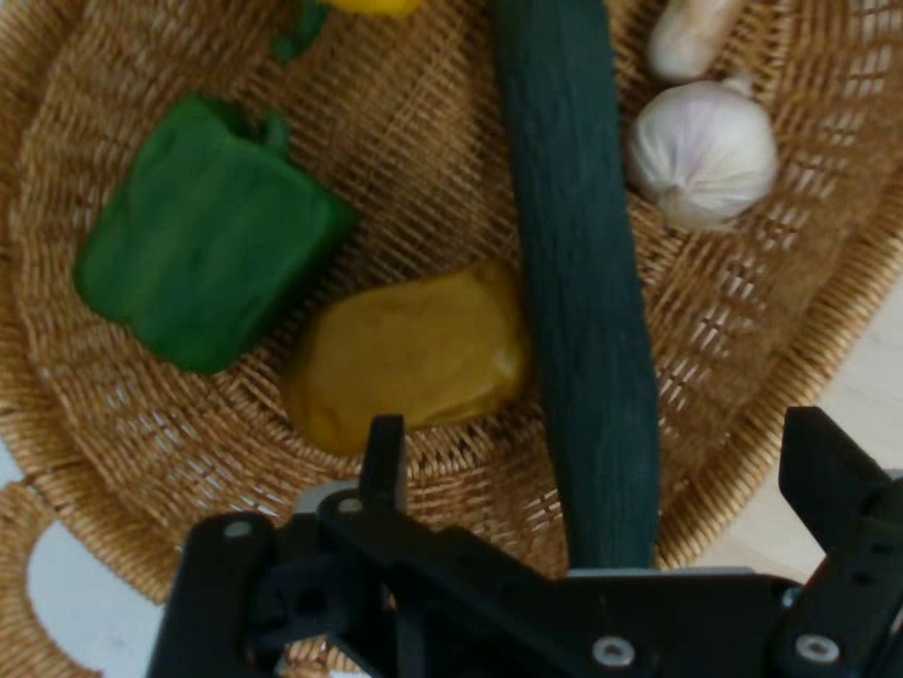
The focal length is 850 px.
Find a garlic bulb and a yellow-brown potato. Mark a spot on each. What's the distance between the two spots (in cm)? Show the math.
Garlic bulb: pixel (700, 150), depth ~ 28.1 cm
Yellow-brown potato: pixel (411, 353), depth ~ 27.8 cm
Difference in the image plane ~ 11.6 cm
Depth difference = 28.1 - 27.8 = 0.3 cm
Distance = sqrt(difference in the image plane**2 + depth difference**2) = sqrt(11.6**2 + 0.3**2) = 11.6 cm
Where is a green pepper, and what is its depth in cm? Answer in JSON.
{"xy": [205, 254], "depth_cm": 26.4}
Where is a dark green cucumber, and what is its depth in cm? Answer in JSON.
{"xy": [579, 283], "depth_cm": 26.1}
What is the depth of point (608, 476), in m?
0.24
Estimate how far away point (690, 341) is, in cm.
31.2
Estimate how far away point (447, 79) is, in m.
0.33
